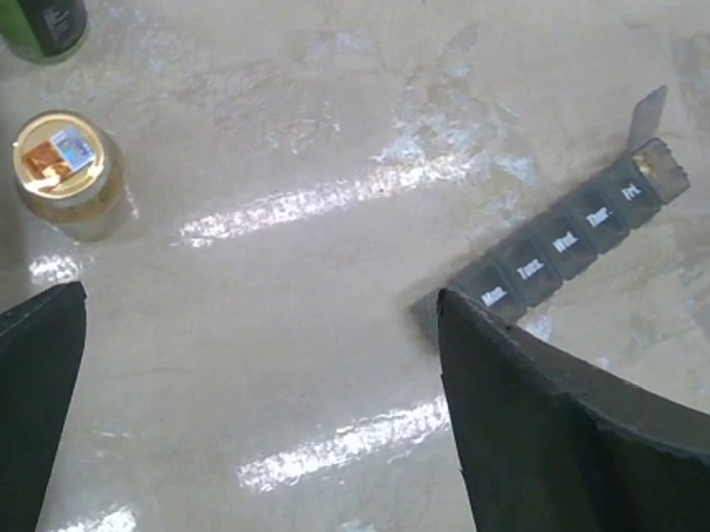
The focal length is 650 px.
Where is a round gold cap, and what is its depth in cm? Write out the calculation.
Position in the image: (60, 159)
Endpoints: (14, 156), (108, 156)
Span in pixels = 108 − 14 = 94 px
Actual span ≈ 3.8 cm
Depth = focal length × actual span ÷ span in pixels = 650 × 3.8 ÷ 94 = 26.3 cm
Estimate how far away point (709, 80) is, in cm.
45.1
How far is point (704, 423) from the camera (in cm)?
7.3
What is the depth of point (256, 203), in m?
0.378
